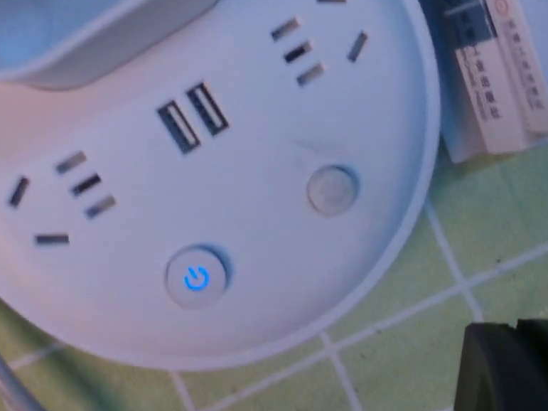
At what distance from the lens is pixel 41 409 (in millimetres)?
191

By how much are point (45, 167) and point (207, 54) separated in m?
0.050

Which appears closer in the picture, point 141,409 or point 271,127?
point 271,127

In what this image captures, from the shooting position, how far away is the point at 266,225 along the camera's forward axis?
172 millimetres

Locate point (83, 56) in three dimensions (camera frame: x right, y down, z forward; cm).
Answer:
(-3.9, -3.0, 13.1)

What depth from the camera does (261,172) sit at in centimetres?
17.0

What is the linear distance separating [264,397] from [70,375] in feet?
0.202

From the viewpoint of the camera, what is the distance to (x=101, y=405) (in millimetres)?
202

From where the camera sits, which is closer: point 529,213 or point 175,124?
point 175,124

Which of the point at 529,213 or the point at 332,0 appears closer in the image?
the point at 332,0

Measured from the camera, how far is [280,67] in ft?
0.554

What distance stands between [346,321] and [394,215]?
0.049 meters

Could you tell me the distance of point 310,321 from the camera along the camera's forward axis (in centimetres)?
17.9

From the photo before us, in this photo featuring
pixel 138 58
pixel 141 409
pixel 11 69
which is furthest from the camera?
pixel 141 409

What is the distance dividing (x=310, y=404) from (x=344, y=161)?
8.6cm

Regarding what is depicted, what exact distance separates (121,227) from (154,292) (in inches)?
0.76

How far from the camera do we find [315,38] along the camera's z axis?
17.0 cm

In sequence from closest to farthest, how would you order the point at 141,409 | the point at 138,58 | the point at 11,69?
the point at 11,69
the point at 138,58
the point at 141,409

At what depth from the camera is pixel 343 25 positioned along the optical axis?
0.170 m

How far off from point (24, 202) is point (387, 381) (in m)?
0.127

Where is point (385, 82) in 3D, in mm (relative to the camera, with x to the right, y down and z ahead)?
(30, -33, 173)

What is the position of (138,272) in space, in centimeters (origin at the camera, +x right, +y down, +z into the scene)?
(-3.5, 1.8, 16.7)

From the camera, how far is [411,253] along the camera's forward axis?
8.26 inches
